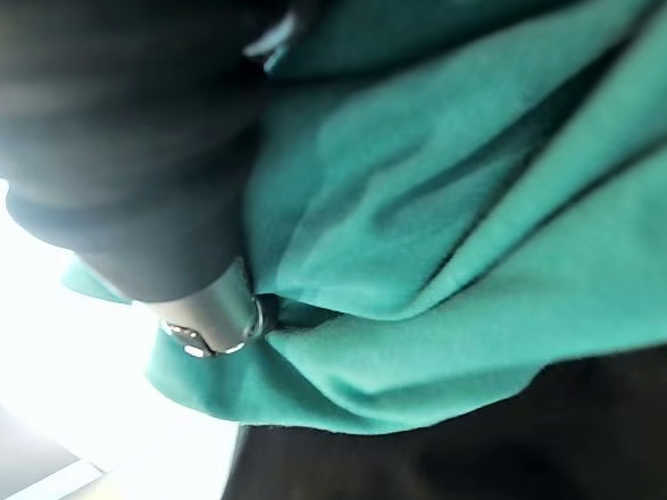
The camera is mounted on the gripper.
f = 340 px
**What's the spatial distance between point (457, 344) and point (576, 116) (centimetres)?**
5.9 centimetres

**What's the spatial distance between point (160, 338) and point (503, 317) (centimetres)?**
9.3 centimetres

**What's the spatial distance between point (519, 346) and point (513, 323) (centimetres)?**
0.7 centimetres

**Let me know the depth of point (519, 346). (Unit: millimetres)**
87 millimetres

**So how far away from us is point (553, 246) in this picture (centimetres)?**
8.2 centimetres

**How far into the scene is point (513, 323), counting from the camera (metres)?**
0.086 metres

